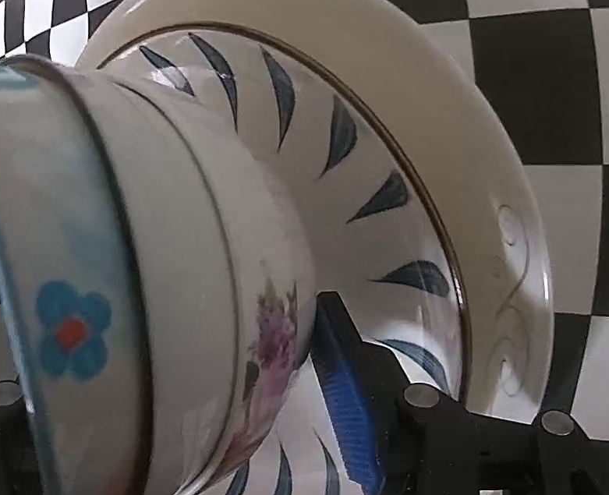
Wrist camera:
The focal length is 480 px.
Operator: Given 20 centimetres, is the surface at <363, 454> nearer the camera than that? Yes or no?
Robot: Yes
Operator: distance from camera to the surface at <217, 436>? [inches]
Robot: 3.6 inches
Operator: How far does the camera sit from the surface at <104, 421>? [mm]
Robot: 68 millimetres
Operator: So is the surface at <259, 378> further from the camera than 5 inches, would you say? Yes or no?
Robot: No
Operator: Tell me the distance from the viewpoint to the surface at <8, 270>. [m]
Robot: 0.055 metres
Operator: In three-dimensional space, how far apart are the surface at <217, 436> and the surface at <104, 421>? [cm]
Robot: 2.9 centimetres
